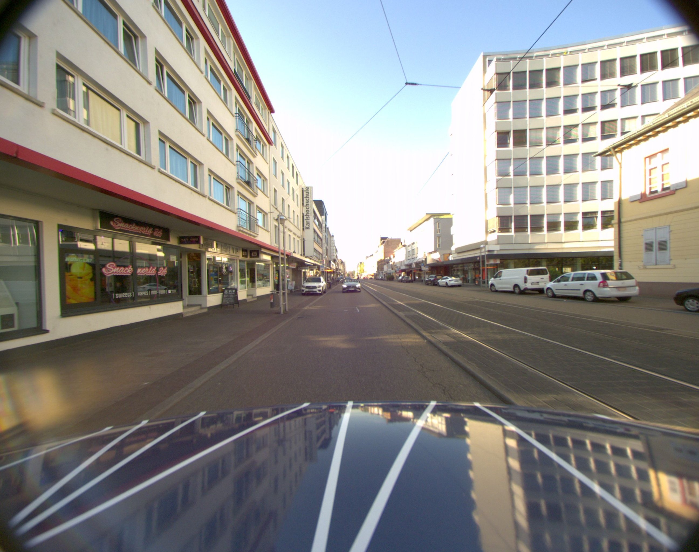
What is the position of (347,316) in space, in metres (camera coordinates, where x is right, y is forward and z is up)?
(-0.14, 10.37, -1.58)

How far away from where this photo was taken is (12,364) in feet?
15.6

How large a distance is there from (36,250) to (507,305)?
53.5 ft

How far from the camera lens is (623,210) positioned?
14.7m

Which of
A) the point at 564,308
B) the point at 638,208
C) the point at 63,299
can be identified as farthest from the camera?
the point at 638,208

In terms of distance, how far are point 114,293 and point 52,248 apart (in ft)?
15.8

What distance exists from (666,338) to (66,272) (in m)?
14.2

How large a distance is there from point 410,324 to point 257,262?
1306 centimetres

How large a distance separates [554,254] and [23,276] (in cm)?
3544

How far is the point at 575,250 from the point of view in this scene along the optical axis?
27238 millimetres

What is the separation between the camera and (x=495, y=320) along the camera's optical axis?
27.0 feet

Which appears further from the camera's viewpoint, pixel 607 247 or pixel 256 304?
pixel 607 247

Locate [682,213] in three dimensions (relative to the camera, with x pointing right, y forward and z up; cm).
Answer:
(1633, 1207, 320)

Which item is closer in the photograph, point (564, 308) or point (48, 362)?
point (48, 362)

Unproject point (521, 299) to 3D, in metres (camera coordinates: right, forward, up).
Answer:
(11.36, 16.34, -1.34)

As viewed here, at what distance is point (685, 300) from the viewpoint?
30.1 feet

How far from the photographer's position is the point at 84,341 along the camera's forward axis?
606 centimetres

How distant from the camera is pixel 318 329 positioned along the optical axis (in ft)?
26.4

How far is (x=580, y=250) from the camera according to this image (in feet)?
89.0

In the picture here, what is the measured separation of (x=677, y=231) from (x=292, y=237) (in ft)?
91.9

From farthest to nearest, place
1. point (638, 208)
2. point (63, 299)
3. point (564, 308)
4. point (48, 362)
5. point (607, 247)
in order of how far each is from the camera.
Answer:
1. point (607, 247)
2. point (638, 208)
3. point (564, 308)
4. point (63, 299)
5. point (48, 362)

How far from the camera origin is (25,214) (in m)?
5.00

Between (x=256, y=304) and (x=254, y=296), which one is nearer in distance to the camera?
(x=256, y=304)
